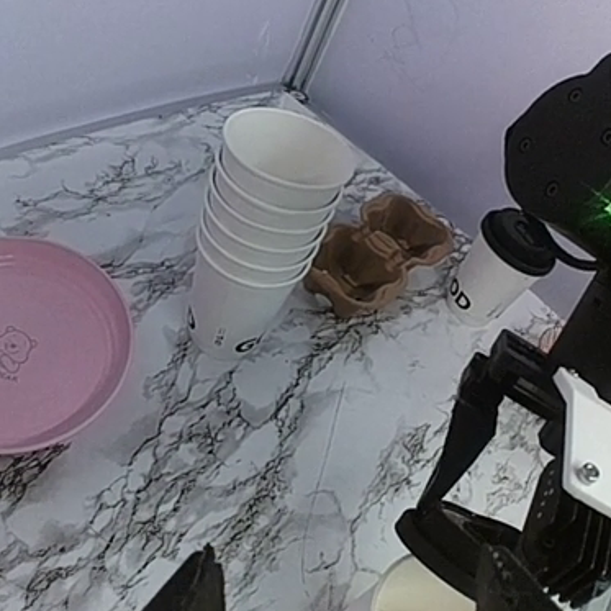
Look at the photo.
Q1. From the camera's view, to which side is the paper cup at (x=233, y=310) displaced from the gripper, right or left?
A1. Left

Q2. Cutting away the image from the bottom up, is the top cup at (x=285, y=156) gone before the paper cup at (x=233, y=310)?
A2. No

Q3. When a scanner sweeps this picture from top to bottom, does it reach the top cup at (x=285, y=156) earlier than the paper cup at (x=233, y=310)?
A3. Yes

